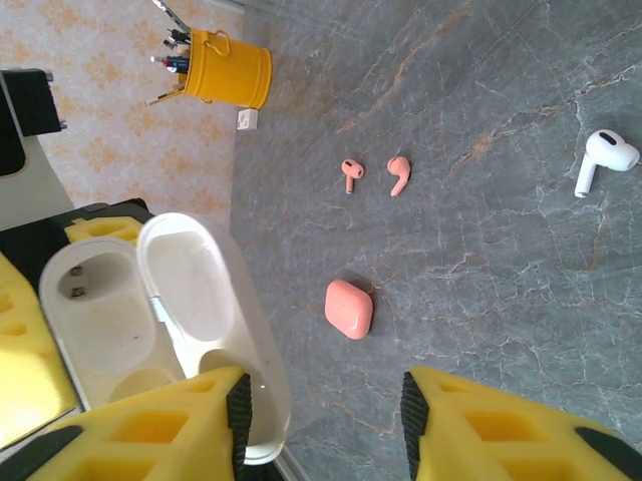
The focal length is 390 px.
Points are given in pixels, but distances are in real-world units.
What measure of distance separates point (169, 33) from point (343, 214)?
1.824ft

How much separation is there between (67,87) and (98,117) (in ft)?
0.202

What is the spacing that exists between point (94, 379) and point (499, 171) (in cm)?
23.7

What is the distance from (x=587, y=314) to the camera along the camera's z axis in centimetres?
19.8

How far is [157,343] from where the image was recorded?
0.308ft

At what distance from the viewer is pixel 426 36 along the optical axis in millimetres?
302

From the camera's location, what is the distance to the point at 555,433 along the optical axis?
0.061 m

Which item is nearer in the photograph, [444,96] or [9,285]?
[9,285]

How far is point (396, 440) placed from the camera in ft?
1.046

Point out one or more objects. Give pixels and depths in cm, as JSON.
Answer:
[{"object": "closed pink case", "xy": [347, 309], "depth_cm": 35.1}]

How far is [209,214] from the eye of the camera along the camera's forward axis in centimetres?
78.5

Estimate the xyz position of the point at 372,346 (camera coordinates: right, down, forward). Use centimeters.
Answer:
(4.3, 9.7, 35.0)

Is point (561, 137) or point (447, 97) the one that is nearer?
point (561, 137)

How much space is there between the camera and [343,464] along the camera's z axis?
385 millimetres

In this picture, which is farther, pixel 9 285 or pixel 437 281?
pixel 437 281

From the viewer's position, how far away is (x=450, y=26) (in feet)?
0.922

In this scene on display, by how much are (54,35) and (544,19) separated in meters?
0.718

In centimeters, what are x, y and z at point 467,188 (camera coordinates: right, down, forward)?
(9.7, -3.3, 26.5)
